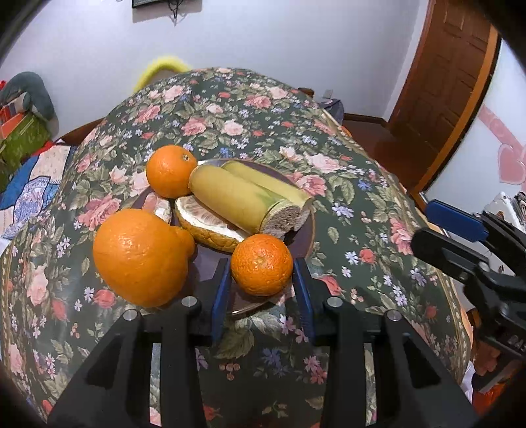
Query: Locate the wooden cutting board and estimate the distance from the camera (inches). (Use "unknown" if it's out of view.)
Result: unknown
